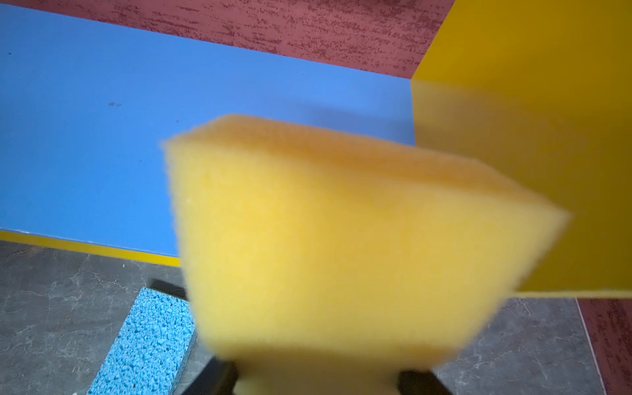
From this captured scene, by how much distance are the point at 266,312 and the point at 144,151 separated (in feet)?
0.605

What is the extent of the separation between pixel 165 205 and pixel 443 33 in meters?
0.257

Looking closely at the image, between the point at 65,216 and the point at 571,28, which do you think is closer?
the point at 571,28

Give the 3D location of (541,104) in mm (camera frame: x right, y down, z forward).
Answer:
(101, -36, 98)

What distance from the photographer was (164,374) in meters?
0.227

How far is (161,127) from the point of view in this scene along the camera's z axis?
0.187 meters

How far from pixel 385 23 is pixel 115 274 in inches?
19.48

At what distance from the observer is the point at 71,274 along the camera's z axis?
0.265 metres

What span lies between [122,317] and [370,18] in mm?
499

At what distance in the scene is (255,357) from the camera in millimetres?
61

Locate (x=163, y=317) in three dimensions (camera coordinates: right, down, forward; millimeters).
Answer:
(-164, 130, 245)

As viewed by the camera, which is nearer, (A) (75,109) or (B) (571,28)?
(B) (571,28)

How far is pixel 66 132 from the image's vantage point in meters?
0.177

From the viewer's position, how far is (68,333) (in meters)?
0.243

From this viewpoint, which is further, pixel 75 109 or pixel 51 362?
pixel 51 362

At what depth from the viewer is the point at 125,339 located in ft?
0.770

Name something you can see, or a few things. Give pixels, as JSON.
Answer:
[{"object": "thick yellow sponge", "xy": [342, 238]}]

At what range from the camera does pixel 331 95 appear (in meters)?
0.218
